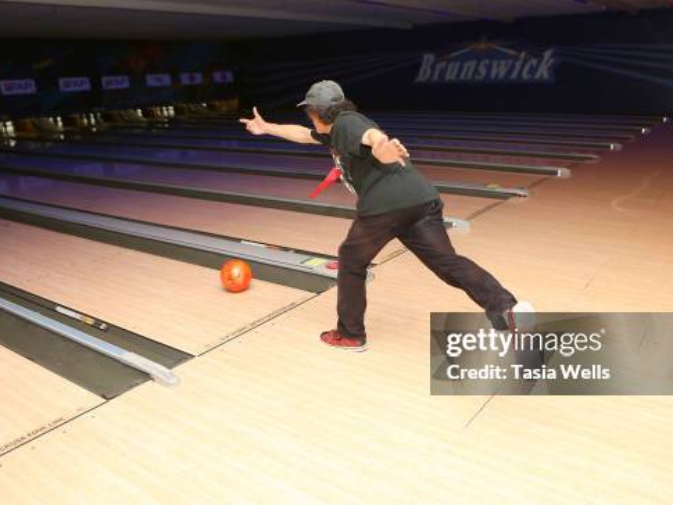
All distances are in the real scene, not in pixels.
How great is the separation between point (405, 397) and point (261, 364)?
607mm

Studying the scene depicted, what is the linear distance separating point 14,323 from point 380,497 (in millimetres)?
2054

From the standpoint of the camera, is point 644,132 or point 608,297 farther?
point 644,132

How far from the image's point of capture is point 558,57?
1105 centimetres

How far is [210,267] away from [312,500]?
2.13 m

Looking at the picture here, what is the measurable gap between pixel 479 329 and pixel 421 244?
1.77 feet

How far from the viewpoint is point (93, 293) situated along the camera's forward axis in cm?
318

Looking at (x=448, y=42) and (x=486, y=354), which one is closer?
(x=486, y=354)

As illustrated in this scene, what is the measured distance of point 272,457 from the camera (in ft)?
5.82

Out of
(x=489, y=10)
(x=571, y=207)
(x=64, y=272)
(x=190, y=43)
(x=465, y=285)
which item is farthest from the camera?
(x=190, y=43)

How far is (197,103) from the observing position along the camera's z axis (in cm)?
1476

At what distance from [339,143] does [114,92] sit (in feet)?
41.6

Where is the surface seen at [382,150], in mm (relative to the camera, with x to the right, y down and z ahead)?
(147, -324, 1918)

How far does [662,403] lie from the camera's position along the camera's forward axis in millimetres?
1919

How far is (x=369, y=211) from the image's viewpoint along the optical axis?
2.12 meters

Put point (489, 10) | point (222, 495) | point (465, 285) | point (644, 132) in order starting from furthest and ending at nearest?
1. point (489, 10)
2. point (644, 132)
3. point (465, 285)
4. point (222, 495)

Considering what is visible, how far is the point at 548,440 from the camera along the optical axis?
1768 mm

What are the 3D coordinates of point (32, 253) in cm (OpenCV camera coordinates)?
(-195, 1, 393)

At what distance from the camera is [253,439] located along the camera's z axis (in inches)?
73.5

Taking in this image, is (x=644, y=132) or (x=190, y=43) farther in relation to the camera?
(x=190, y=43)

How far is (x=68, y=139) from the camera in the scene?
10.7 metres

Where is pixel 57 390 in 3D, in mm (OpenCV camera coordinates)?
(-1009, 500, 2208)

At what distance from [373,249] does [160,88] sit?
13.2 metres
